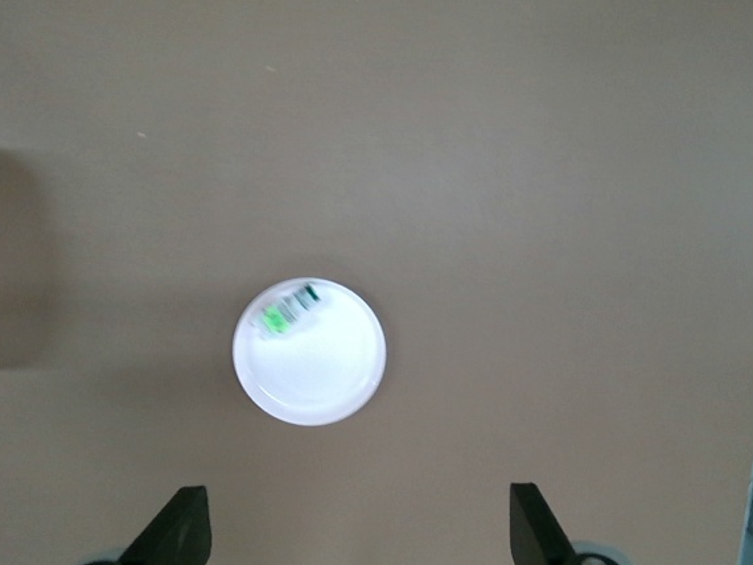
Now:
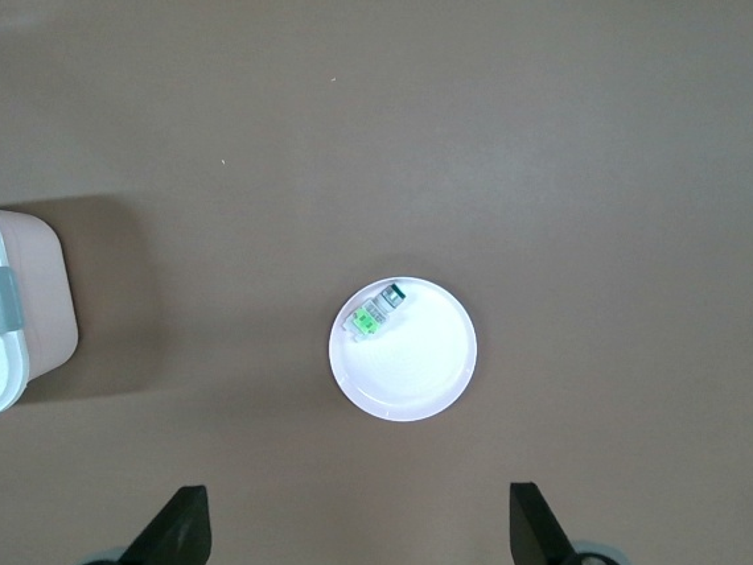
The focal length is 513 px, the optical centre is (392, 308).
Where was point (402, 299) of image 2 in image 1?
[315, 301]
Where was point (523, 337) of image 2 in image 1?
[432, 352]
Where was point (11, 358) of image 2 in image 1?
out of view
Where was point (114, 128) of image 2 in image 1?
[19, 78]
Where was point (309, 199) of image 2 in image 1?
[231, 188]
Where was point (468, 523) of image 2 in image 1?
[358, 531]
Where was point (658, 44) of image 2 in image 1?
[588, 89]
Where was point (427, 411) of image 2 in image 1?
[328, 417]
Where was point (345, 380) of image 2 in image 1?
[247, 378]
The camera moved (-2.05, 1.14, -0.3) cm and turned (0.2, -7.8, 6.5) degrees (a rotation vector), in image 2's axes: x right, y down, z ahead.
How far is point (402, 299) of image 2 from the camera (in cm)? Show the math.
Same point in image 1: (315, 301)
Lens distortion: small
Without the rotation = (315, 301) rotated by (-0.2, 7.8, -6.5) degrees = (385, 308)
Disparity in x = 385 - 402 = -17 px
Pixels from centre = 385 - 392 = -7 px
Depth = (focal length * move right - pixels from centre * move ahead) / disparity = (513 * (-2.05) - (-7) * (-0.3)) / (-17) = (-1051.65 - 2.1) / (-17) = -1053.75 / (-17) = 62.0 cm
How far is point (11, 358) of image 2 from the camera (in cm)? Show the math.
Same point in image 1: out of view, so can't triangulate
Depth by eye ~ 50.9 cm
